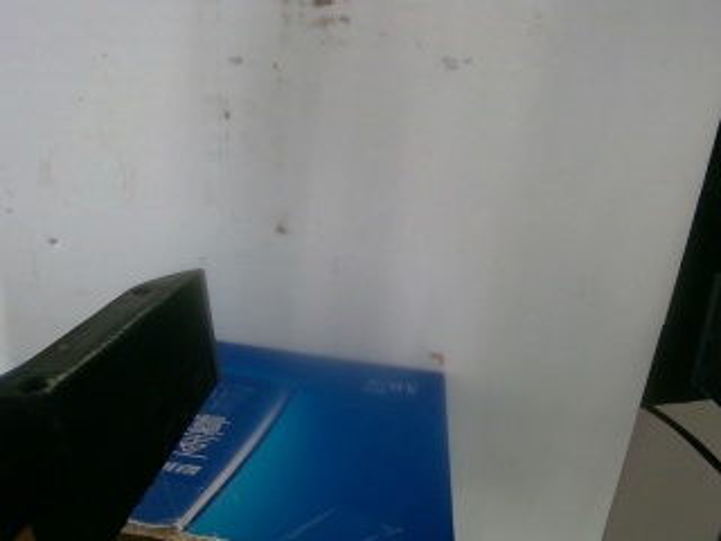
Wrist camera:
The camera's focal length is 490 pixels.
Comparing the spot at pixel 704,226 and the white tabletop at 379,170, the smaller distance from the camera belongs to the white tabletop at 379,170.
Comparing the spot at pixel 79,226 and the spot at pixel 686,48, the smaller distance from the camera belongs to the spot at pixel 686,48.
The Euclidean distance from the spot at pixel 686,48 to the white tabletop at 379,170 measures 19.1cm.
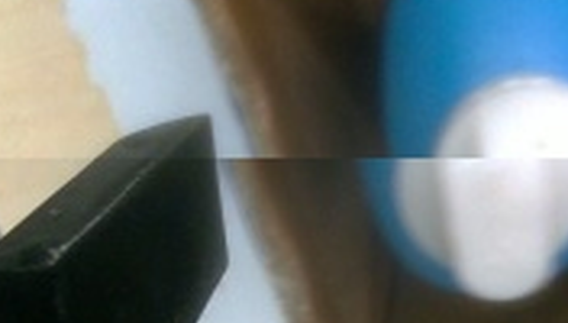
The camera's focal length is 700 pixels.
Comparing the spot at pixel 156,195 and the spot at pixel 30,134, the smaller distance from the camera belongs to the spot at pixel 156,195.
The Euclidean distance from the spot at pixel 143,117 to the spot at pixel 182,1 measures 5.7cm.
